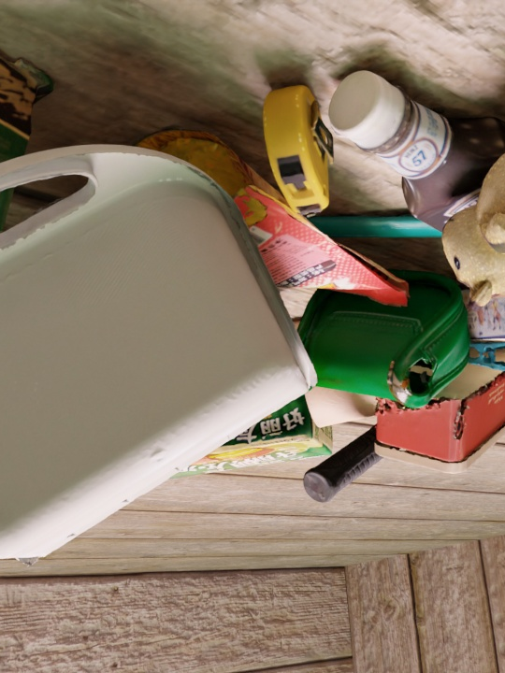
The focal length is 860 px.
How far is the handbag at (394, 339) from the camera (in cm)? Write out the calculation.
Edges: (299, 337), (470, 337)
Actual size ≈ 12.8 cm
Size in the image = 470 - 299 = 171 px
Distance from the camera = focal length * actual size / size in the image = 860 * 12.8 / 171 = 64.4 cm
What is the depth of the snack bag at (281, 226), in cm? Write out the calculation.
Edges: (165, 129), (398, 306)
Actual size ≈ 19.0 cm
Size in the image = sqrt((398 - 165)^2 + (306 - 129)^2) = 293 px
Distance from the camera = focal length * actual size / size in the image = 860 * 19.0 / 293 = 55.8 cm
